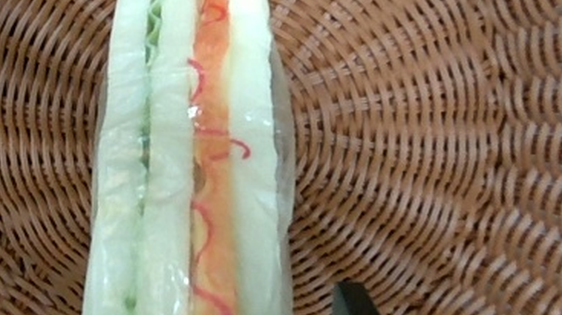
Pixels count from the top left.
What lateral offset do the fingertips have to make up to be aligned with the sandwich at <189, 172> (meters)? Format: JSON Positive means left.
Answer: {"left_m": -0.008}
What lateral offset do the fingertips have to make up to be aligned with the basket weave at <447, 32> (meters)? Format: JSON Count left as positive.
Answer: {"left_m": -0.104}
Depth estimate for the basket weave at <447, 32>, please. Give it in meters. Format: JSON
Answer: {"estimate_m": 0.225}
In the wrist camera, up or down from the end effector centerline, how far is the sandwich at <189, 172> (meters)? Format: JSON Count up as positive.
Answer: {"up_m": 0.035}
